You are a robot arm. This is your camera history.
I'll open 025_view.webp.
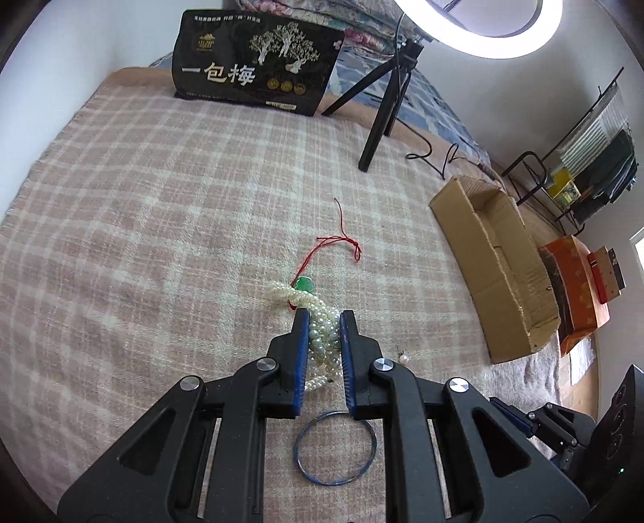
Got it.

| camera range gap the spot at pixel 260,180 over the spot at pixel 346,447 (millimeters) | 95 |
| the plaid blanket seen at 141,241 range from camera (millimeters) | 172 |
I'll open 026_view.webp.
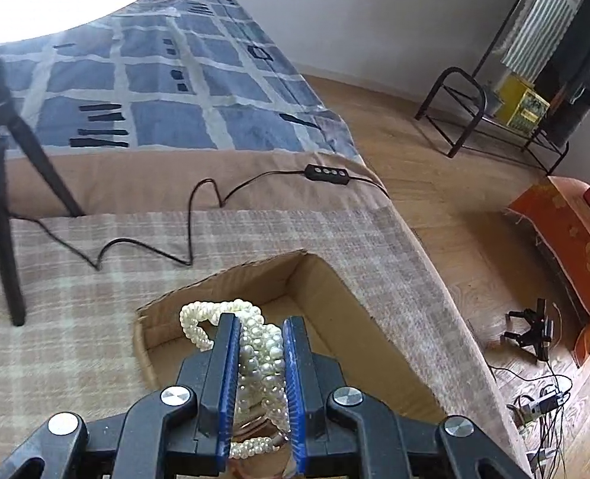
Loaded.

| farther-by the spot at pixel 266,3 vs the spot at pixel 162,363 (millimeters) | 1027 |
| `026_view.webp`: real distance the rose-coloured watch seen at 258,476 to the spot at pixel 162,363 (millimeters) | 115 |
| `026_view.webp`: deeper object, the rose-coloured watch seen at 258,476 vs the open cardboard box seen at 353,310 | open cardboard box |
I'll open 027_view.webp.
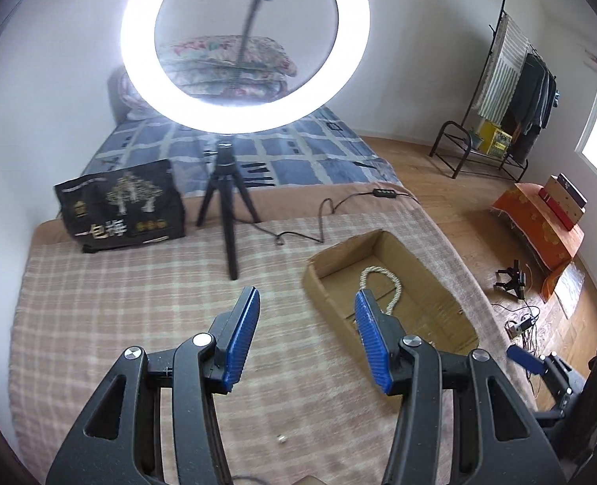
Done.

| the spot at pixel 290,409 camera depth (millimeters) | 250 |
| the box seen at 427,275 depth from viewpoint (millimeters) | 354 |
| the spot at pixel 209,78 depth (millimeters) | 203 |
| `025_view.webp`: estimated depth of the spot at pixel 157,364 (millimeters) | 138 |
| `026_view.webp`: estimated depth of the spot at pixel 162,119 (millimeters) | 489 |
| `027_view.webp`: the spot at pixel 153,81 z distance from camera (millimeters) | 177 |
